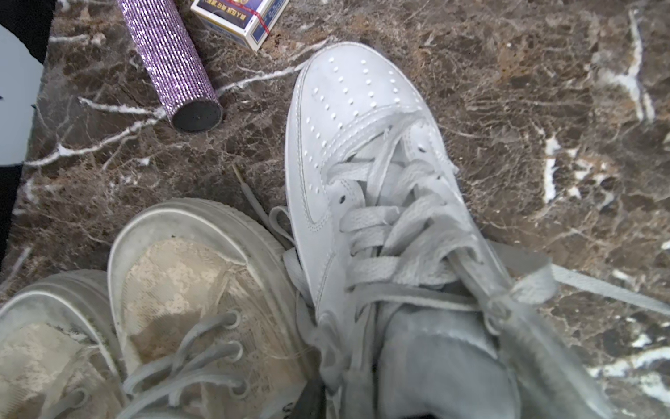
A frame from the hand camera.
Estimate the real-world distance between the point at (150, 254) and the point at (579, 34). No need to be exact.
29 centimeters
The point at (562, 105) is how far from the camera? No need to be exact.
18 centimeters
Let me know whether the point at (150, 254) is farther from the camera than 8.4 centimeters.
yes
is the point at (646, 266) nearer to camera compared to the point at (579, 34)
yes
